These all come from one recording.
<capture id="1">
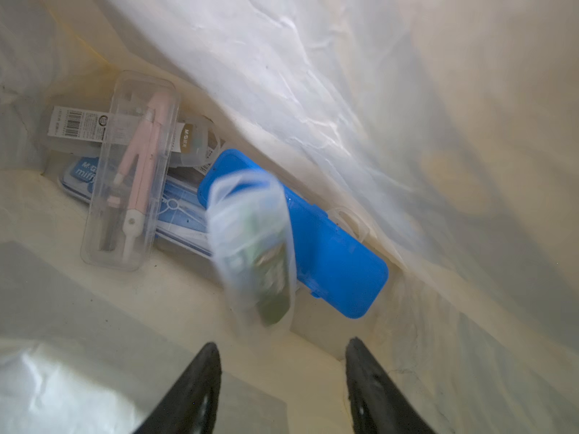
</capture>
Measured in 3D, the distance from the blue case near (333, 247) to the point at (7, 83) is 0.233 m.
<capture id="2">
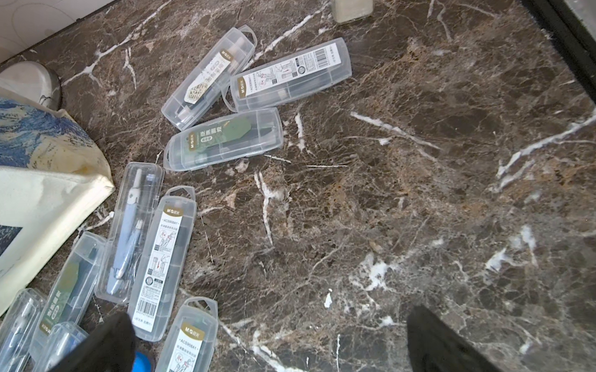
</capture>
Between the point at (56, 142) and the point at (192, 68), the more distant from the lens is the point at (192, 68).
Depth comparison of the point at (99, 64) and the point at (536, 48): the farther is the point at (99, 64).
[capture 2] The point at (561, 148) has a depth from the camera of 0.247 m.
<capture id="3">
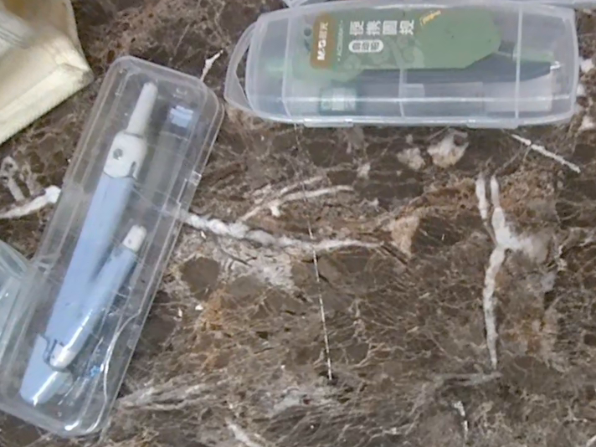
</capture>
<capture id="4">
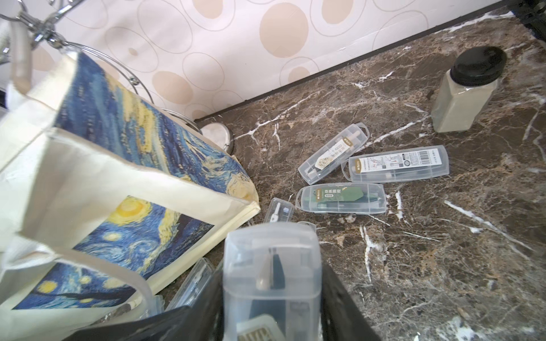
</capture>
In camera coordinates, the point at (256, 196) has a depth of 0.382 m.
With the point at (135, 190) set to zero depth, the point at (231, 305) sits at -0.136 m.
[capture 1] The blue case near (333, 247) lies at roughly 0.188 m from the camera.
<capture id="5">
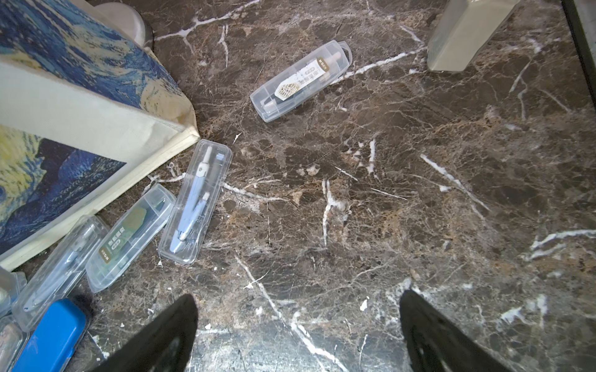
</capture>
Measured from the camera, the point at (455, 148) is 0.234 m away.
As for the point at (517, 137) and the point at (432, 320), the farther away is the point at (517, 137).
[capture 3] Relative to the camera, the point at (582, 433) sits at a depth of 0.177 m.
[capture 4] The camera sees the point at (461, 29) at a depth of 0.342 m.
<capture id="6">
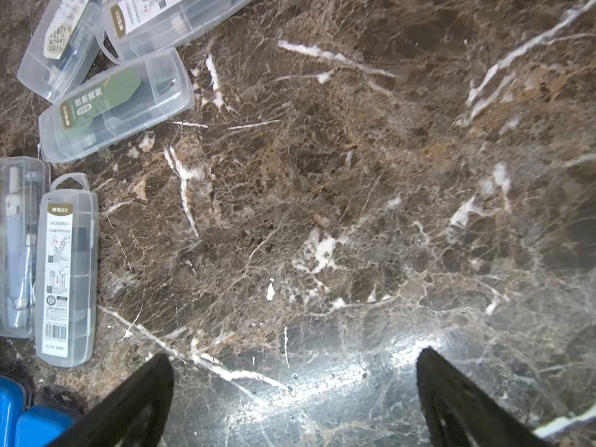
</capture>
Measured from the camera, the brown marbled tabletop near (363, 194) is 0.168 m away.
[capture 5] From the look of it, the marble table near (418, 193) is 0.231 m from the camera.
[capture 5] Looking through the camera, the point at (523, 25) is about 0.249 m away.
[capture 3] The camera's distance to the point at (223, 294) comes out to 0.244 m.
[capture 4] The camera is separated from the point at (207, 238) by 0.345 m.
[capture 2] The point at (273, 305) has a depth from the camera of 0.263 m.
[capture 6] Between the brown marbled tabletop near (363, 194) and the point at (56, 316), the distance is 0.247 m.
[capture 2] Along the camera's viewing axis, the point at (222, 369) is 0.261 m out.
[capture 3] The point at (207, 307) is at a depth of 0.245 m.
